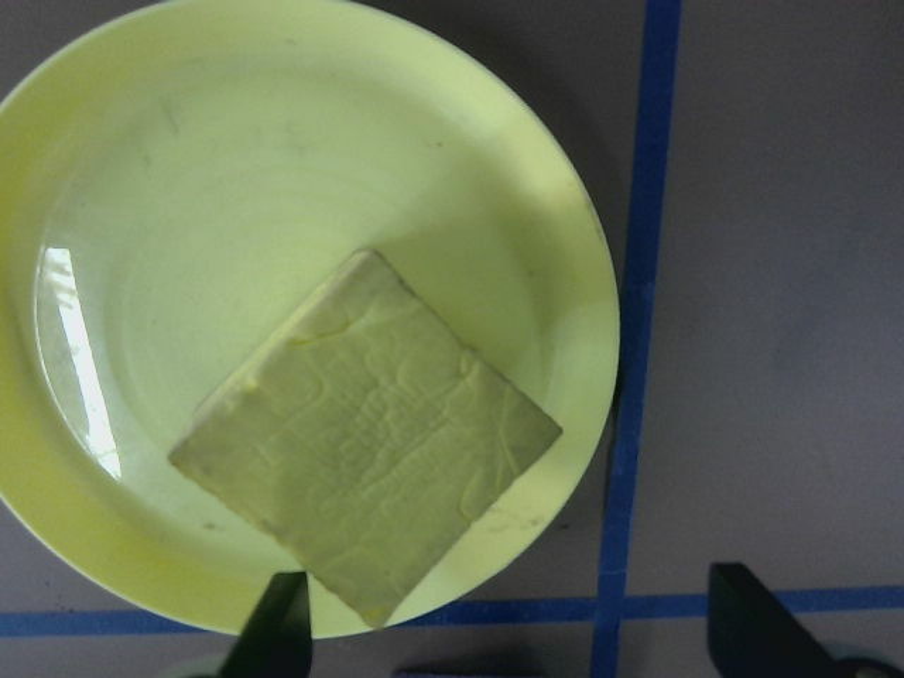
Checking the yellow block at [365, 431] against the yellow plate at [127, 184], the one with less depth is the yellow block.
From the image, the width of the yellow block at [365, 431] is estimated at six centimetres.
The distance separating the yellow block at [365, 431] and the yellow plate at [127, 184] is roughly ten centimetres.
